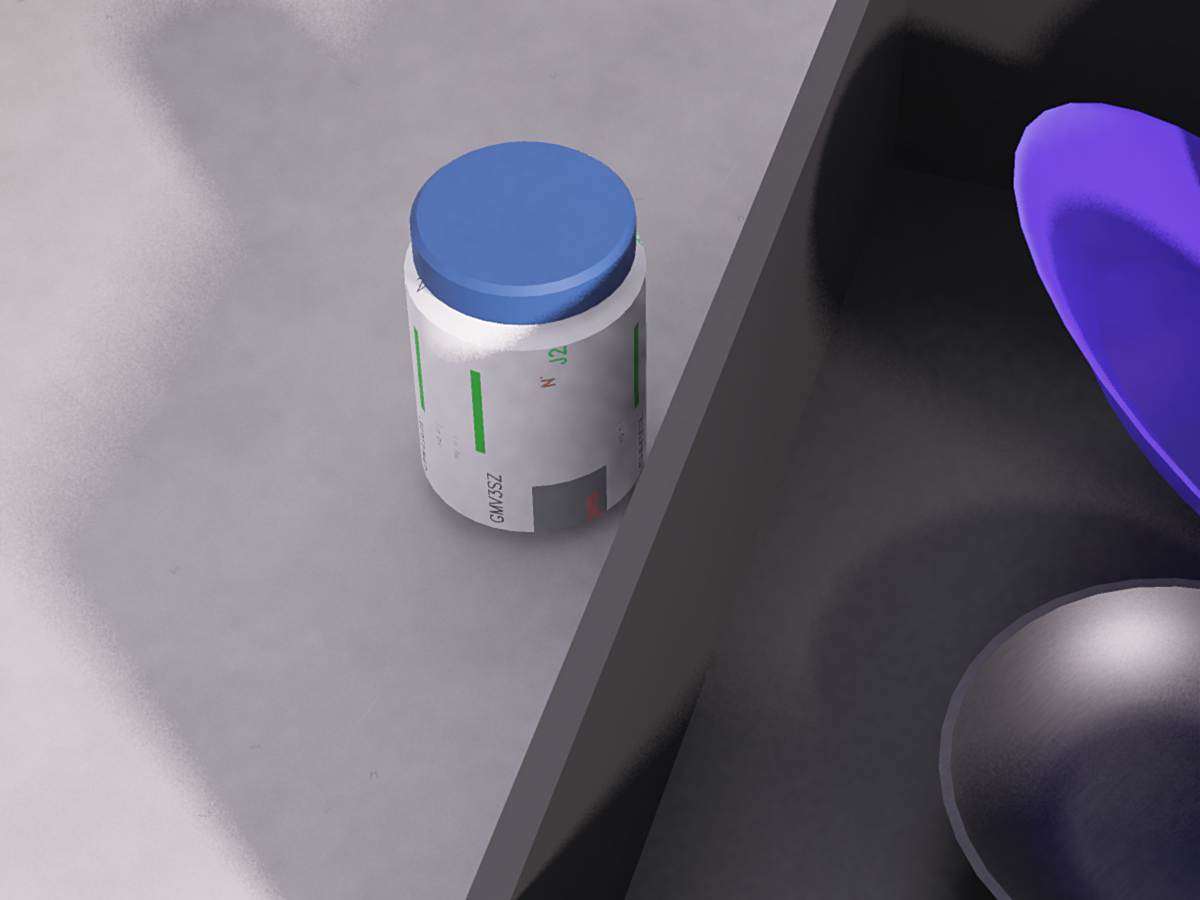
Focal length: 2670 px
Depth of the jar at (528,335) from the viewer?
72.7 cm
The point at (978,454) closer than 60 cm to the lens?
No
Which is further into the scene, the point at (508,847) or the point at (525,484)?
The point at (525,484)
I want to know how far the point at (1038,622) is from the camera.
72.5 cm
